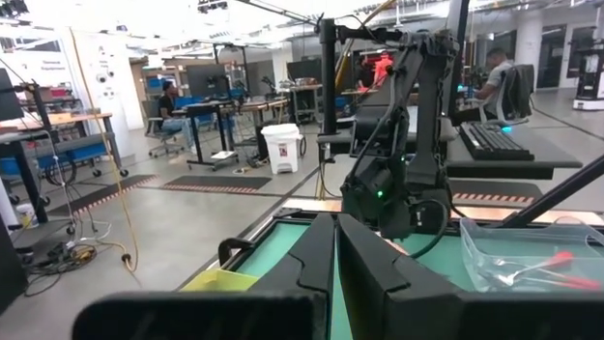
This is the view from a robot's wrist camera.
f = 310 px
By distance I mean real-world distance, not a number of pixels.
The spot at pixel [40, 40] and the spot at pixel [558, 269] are 6.49 metres apart.
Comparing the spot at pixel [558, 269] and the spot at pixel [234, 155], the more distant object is the spot at pixel [234, 155].
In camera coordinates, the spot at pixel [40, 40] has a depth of 4.77 metres.
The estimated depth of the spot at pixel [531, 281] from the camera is 0.49 metres.
